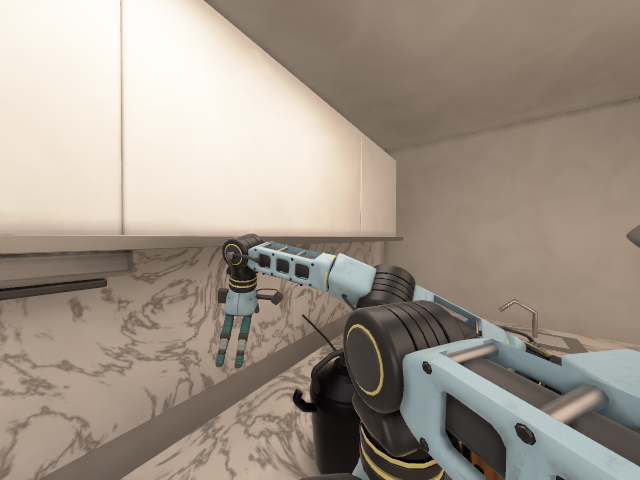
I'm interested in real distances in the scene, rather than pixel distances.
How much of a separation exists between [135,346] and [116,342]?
0.059 m

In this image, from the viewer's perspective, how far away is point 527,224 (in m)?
2.245

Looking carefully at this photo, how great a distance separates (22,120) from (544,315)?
3.279m

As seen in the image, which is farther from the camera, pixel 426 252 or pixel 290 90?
pixel 426 252

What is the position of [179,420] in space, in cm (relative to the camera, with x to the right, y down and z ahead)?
(-62.8, 80.7, 104.7)

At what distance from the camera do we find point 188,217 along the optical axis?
0.626 metres

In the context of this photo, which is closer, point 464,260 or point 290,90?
point 290,90

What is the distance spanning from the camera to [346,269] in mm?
407

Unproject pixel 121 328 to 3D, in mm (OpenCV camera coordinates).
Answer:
(-643, 287, 758)

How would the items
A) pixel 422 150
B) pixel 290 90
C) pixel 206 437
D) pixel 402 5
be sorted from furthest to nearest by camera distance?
pixel 422 150 > pixel 402 5 > pixel 290 90 > pixel 206 437

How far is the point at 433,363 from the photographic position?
0.376ft

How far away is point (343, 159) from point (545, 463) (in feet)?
4.324

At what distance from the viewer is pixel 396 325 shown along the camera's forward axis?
14.9 cm

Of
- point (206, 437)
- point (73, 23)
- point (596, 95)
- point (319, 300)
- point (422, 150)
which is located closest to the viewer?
point (73, 23)

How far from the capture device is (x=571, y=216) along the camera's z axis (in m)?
2.074

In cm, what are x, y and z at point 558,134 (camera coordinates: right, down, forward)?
(215.6, -95.4, 211.7)

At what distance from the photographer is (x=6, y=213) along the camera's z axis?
0.389 m

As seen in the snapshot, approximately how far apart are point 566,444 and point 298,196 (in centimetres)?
96.2

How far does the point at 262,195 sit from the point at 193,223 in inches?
10.38

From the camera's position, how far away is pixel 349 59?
1.480m

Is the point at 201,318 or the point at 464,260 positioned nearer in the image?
the point at 201,318

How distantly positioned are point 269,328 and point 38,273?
95.8 centimetres

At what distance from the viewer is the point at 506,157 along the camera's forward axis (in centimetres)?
233.3
